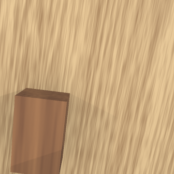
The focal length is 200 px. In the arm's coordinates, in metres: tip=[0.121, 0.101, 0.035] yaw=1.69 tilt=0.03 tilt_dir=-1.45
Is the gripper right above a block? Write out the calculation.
Block: at (38, 131)
Going straight down, the gripper lands at: (92, 111)
Error right in the picture ≈ -0.036 m
Error up in the picture ≈ -0.007 m
Picture right, in the arm's axes = (cos(yaw), sin(yaw)) = (cos(1.69), sin(1.69)) = (-0.119, 0.993)
Picture up, in the arm's axes = (-sin(yaw), cos(yaw)) = (-0.993, -0.119)
Move = error right × picture right + error up × picture up = -0.036 × (-0.119, 0.993) + (-0.007) × (-0.993, -0.119) = (0.011, -0.035) m
New position = tip + move = (0.121, 0.101) + (0.011, -0.035) = (0.132, 0.066) m
Length of the move = √(0.011² + (-0.035)²) = 0.037 m
Lined up (within 0.02 m)? 0.037 ≥ 0.02, so no
